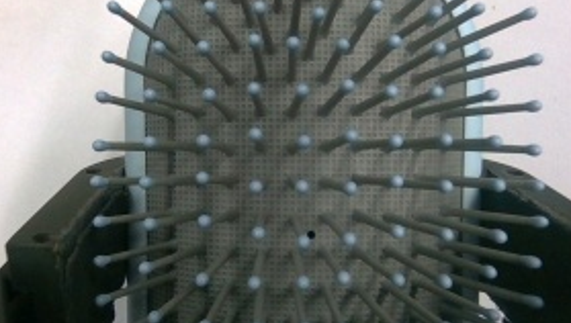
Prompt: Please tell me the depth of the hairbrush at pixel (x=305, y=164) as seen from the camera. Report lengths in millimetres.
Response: 80 mm

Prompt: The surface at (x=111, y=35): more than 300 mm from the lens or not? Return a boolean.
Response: false

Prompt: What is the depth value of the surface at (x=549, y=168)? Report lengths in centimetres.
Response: 17.1 cm

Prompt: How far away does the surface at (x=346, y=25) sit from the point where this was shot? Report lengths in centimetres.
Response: 8.1 cm

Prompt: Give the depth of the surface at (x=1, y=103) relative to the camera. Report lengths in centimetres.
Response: 17.3 cm

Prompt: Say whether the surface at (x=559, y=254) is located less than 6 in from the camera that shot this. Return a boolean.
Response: true

